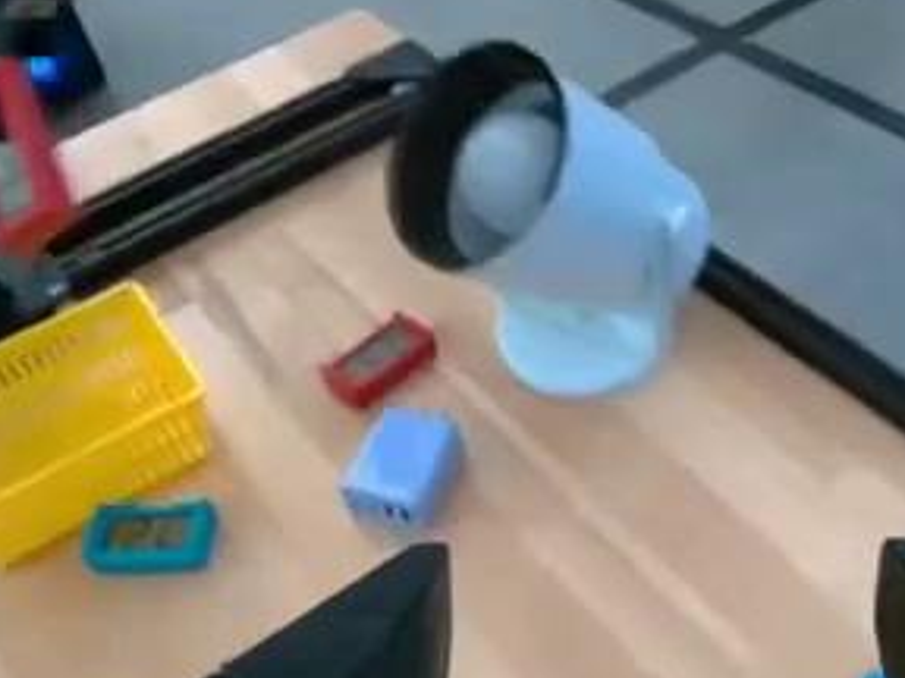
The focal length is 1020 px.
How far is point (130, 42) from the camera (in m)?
2.690
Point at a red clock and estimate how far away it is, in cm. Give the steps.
Location: (400, 346)
Opposite edges: (333, 395), (425, 329)
Size in pixels = sqrt((425 - 333)^2 + (395 - 329)^2) = 113 px
True size ≈ 6.6 cm
Depth = focal length * true size / size in pixels = 1020 * 6.6 / 113 = 59.6 cm
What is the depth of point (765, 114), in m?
2.205
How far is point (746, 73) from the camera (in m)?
2.322
